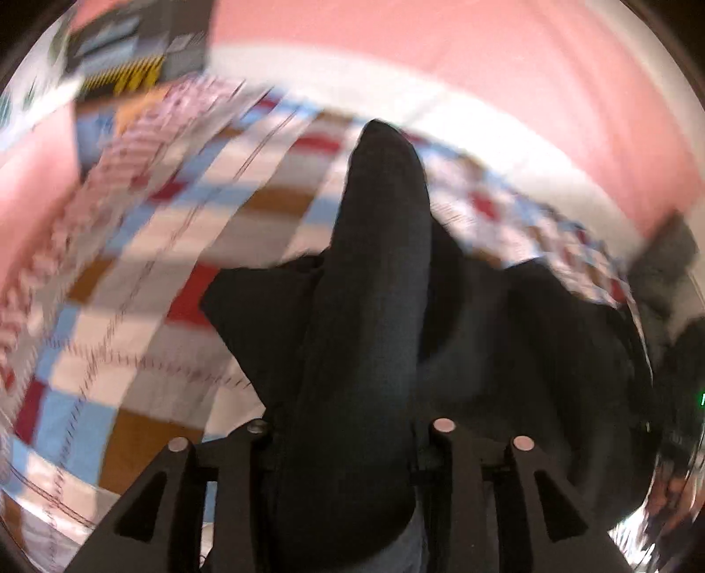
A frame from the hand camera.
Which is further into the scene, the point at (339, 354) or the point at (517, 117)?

the point at (517, 117)

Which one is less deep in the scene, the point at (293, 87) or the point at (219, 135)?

the point at (219, 135)

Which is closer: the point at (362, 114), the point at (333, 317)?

the point at (333, 317)

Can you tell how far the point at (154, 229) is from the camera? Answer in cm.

about 21.4 cm

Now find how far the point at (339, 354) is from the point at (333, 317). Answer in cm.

about 1.5 cm

